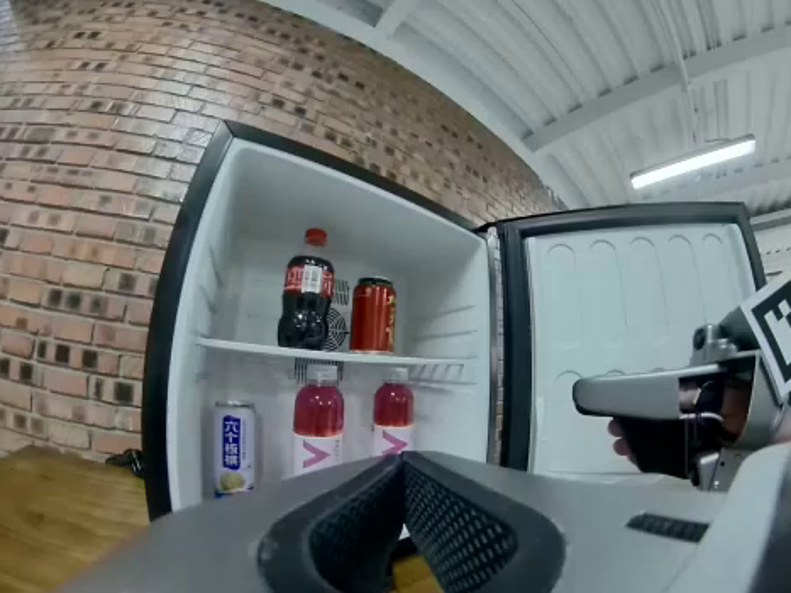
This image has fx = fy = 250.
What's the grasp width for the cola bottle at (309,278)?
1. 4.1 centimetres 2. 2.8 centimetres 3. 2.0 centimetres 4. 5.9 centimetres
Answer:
4. 5.9 centimetres
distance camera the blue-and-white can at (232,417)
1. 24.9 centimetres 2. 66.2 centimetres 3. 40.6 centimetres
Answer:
1. 24.9 centimetres
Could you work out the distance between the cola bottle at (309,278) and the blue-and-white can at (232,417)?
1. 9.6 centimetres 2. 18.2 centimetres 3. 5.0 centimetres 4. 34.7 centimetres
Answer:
2. 18.2 centimetres
